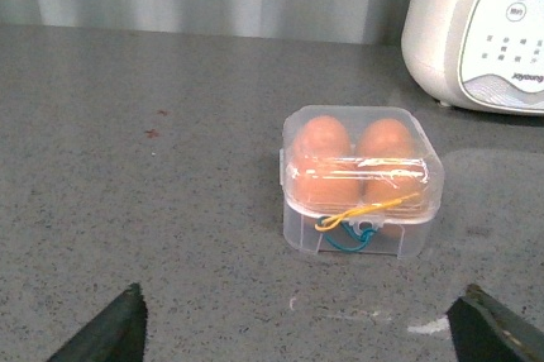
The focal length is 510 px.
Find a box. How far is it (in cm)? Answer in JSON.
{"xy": [361, 166], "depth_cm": 30.8}
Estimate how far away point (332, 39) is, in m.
0.745
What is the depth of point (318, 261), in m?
0.322
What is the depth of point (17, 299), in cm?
28.1
